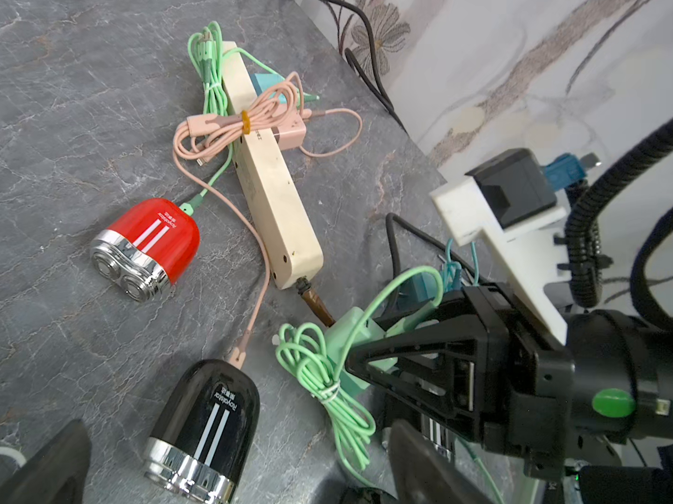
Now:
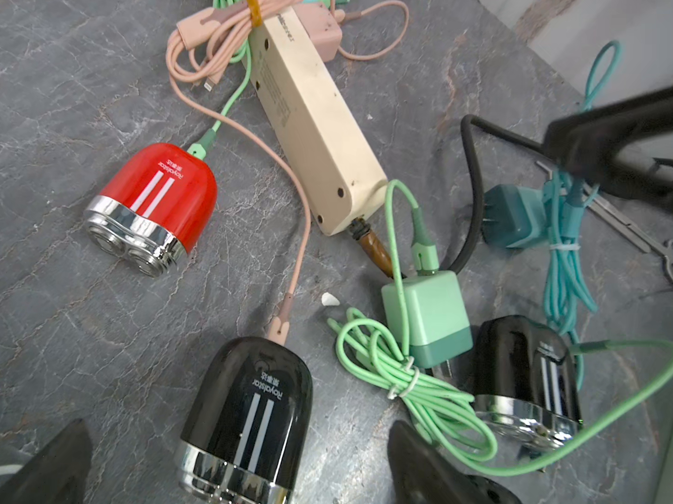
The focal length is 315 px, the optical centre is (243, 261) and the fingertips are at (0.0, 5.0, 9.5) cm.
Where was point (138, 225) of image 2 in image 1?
[136, 257]
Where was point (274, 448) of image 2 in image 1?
[226, 449]
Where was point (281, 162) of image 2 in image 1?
[249, 226]
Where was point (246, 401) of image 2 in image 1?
[208, 408]
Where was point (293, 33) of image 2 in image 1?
[262, 134]
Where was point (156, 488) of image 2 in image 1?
[119, 485]
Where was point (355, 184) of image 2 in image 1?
[295, 254]
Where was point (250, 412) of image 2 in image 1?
[210, 418]
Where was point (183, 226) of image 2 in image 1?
[170, 264]
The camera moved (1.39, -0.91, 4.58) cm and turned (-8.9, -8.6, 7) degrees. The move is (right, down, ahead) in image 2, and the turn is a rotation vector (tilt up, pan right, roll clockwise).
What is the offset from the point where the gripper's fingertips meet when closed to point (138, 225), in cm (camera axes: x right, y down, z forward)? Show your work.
In image 1: (136, 257)
Lens distortion: small
Corrected for the turn = (136, 257) rotated by (8.9, 8.6, -7) degrees = (183, 219)
Disparity in x = 183 − 138 = 45 px
Pixels from centre = 183 − 243 = -60 px
Depth = (focal length × move right − pixels from centre × move ahead) ÷ disparity = (315 × 1.39 − (-60) × 4.58) ÷ 45 = (437.85 − (-274.8)) ÷ 45 = 712.65 ÷ 45 = 15.8 cm
Right of the camera = (x − centre x) × depth ÷ focal length = (138 − 243) × 15.8 ÷ 315 = -5.3 cm
Down from the camera = (y − centre y) × depth ÷ focal length = (225 − 261) × 15.8 ÷ 315 = -1.8 cm
Offset = (right, down, depth) − fingertips = (-5.3, -1.8, 15.8) − (0.0, 5.0, 9.5) = (-5.3, -6.8, 6.3) cm
Would the fingertips close on that exact spot? no
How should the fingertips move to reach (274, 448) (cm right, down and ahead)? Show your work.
In image 1: (226, 449)
Lens distortion: small
Corrected for the turn = (226, 449) rotated by (8.9, 8.6, -7) degrees = (292, 387)
Disparity in y = 387 − 448 = -61 px
Pixels from centre = 387 − 261 = 126 px
Depth = (focal length × move down − pixels from centre × move ahead) ÷ disparity = (315 × (-0.91) − 126 × 4.58) ÷ (-61) = (-286.65 − 577.08) ÷ (-61) = -863.73 ÷ (-61) = 14.2 cm
Right of the camera ≈ 1.4 cm
Down from the camera ≈ 7.9 cm
Offset = (right, down, depth) − fingertips = (1.4, 7.9, 14.2) − (0.0, 5.0, 9.5) = (1.4, 2.9, 4.7) cm
Would the fingertips close on that exact spot? no
